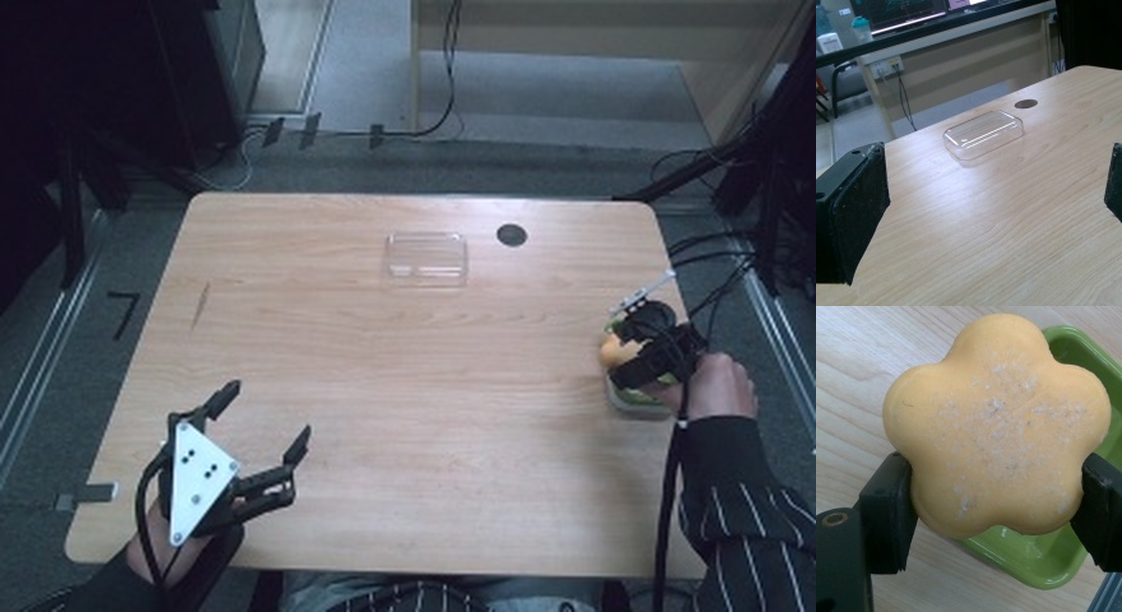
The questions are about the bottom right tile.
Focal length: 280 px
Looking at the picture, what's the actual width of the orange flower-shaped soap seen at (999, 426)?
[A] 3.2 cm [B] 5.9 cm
B
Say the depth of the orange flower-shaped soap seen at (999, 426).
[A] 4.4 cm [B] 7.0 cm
B
